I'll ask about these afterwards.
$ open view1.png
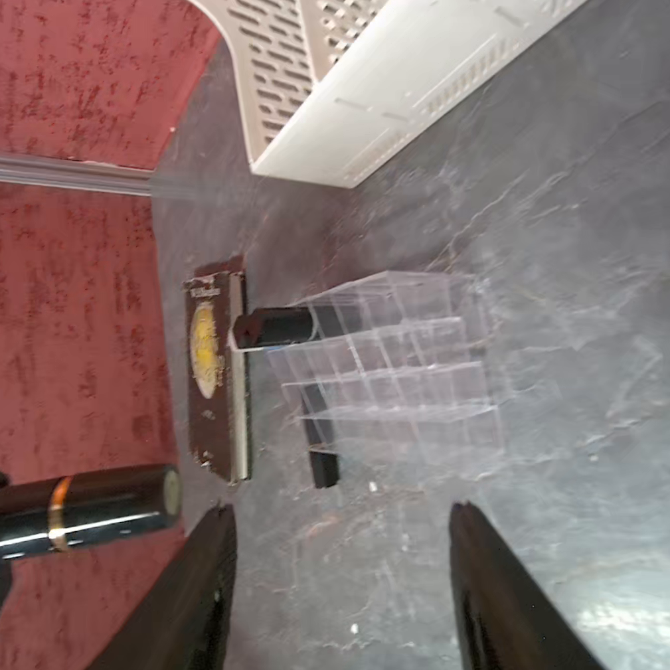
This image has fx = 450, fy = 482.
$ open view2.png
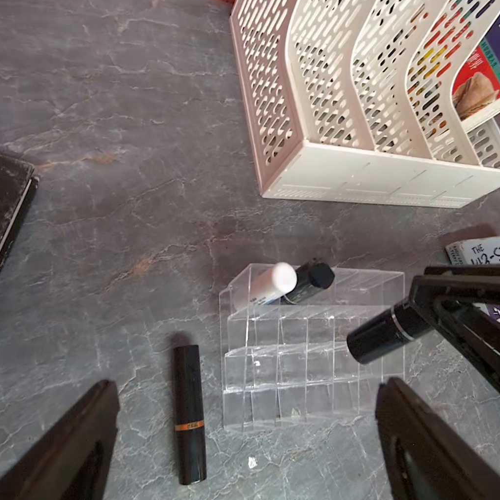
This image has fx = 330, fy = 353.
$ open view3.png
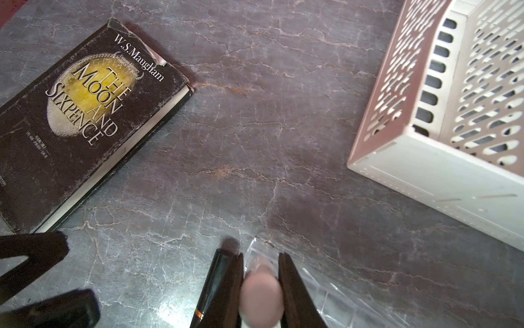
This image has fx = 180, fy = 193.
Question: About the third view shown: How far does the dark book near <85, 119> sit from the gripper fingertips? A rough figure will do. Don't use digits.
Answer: Ten inches.

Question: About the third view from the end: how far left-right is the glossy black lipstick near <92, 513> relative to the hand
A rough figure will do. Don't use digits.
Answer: Left by three inches.

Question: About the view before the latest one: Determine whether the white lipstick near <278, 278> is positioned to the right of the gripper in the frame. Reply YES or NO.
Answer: YES.

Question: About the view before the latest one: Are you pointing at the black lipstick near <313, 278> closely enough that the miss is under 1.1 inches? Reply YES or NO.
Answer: NO.

